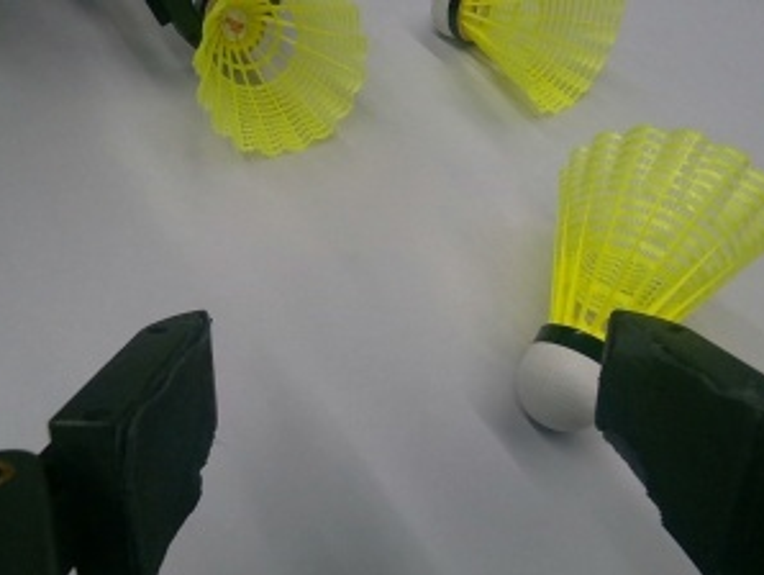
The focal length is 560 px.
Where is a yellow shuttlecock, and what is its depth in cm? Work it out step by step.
Position in the image: (280, 52)
Edges: (201, 78), (362, 78)
Size in the image = 362 - 201 = 161 px
Physical size ≈ 6.0 cm
Depth = focal length × physical size / size in the image = 560 × 6.0 / 161 = 20.9 cm
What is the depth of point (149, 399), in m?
0.068
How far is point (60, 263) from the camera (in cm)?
18.2
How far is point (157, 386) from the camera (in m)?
0.071
